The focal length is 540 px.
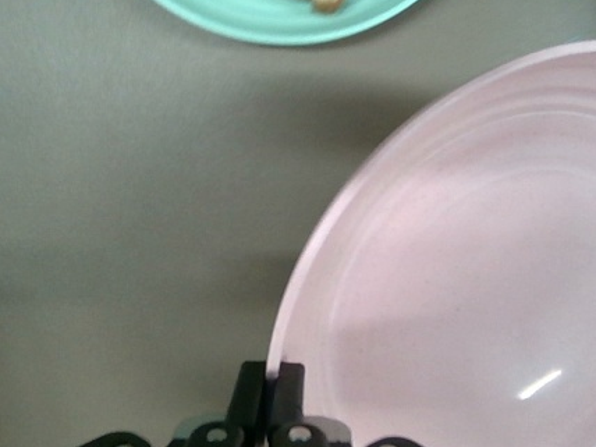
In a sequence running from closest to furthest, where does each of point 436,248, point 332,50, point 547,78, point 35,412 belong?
1. point 547,78
2. point 436,248
3. point 332,50
4. point 35,412

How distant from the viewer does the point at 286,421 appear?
129 millimetres

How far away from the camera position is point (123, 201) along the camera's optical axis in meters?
0.289

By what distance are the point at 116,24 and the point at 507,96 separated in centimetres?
20.1

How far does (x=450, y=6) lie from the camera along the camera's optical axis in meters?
0.264

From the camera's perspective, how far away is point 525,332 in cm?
18.9

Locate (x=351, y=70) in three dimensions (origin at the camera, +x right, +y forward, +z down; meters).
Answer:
(0.027, 0.272, -0.078)

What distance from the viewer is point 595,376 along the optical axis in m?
0.202

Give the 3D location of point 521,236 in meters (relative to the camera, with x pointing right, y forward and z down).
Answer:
(0.073, 0.174, 0.004)

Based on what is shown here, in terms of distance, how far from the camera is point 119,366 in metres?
0.313

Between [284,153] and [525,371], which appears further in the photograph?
[284,153]

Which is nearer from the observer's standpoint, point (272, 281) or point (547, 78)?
point (547, 78)

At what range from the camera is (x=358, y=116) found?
0.912ft

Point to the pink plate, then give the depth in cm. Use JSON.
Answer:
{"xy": [522, 288], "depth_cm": 18.2}

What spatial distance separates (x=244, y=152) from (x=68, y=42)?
0.103m

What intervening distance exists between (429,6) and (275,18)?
7.8cm

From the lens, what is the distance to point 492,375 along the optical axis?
194mm

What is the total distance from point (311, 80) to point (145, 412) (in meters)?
0.214
